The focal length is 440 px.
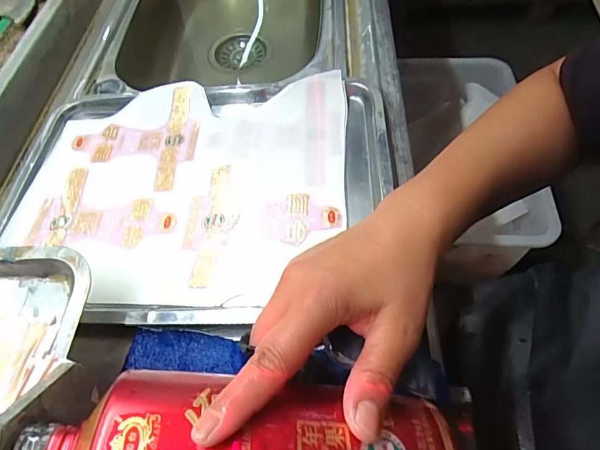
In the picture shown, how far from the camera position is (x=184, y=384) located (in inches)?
9.02

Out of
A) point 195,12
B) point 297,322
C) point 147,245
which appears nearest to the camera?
point 297,322

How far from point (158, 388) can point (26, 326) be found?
6.28 inches

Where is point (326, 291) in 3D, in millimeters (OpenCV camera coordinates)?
(13, 34, 227)

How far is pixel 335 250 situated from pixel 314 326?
0.049 m

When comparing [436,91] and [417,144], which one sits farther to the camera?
[417,144]

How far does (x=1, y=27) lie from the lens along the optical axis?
2.053ft

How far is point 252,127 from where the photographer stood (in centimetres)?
47.8

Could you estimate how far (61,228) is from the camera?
42.3 cm

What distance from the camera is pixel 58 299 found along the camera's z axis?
33.0cm

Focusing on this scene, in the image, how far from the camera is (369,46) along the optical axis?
54.5cm

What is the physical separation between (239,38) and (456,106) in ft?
2.697

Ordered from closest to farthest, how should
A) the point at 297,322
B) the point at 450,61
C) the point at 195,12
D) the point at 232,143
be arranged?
the point at 297,322
the point at 232,143
the point at 195,12
the point at 450,61

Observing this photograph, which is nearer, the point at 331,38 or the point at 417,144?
the point at 331,38

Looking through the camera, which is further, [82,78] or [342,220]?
[82,78]

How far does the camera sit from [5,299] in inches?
13.29

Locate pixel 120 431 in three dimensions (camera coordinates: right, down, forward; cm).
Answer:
(-7.8, 8.9, 19.3)

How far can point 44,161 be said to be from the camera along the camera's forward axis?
47.3 cm

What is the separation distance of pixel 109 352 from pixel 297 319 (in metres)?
0.210

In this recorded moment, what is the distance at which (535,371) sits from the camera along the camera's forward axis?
1.036ft

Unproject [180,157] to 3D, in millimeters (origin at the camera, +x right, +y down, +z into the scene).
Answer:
(-129, -73, 467)

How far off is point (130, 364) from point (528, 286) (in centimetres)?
34.3

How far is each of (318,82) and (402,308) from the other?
325 millimetres
